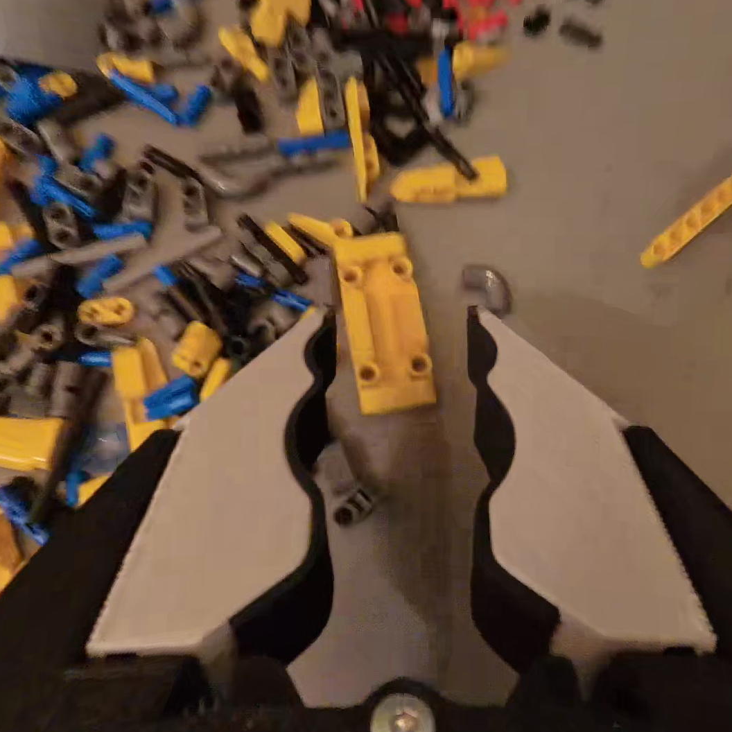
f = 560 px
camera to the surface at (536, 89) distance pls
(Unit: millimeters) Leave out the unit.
204

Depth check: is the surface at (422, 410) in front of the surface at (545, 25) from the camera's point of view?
yes

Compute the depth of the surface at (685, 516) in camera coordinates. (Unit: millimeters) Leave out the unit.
75

